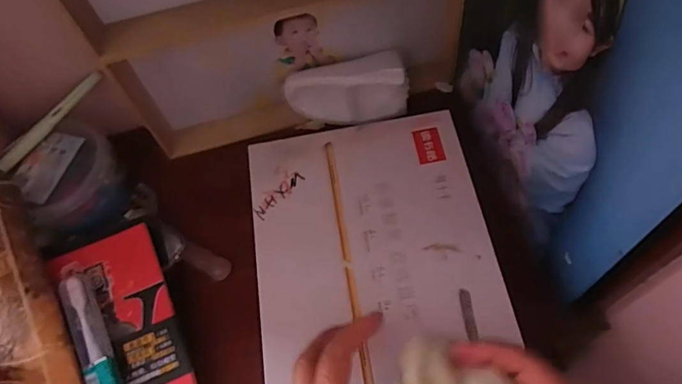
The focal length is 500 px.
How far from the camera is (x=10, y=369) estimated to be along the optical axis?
418 mm

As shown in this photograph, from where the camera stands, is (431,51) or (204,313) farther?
(431,51)

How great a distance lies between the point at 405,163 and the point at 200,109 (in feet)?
0.846

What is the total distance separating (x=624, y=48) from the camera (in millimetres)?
283

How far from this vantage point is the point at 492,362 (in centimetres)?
29.1

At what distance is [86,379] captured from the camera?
0.425 m

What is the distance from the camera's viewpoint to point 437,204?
0.473 m

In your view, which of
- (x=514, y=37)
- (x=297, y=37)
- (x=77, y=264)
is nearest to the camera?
(x=514, y=37)

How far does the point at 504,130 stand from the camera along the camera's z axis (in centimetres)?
49.8

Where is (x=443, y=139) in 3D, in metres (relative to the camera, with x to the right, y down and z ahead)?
(0.105, -0.053, 0.508)

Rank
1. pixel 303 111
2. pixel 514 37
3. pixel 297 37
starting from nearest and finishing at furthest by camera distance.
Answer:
pixel 514 37, pixel 297 37, pixel 303 111

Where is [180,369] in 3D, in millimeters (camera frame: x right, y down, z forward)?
(-143, 158, 445)

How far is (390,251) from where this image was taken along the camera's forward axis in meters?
0.456

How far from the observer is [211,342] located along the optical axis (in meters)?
0.508

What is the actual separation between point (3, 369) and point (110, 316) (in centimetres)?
8.8

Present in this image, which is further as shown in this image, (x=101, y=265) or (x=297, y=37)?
(x=297, y=37)

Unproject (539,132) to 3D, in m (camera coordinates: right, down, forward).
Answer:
(0.168, -0.051, 0.421)

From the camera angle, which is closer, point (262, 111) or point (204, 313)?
point (204, 313)

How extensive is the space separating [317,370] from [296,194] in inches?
8.35

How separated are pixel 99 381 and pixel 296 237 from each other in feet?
0.677

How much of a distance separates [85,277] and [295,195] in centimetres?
21.3

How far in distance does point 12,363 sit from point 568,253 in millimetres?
480

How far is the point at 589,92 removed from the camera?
33.2 cm
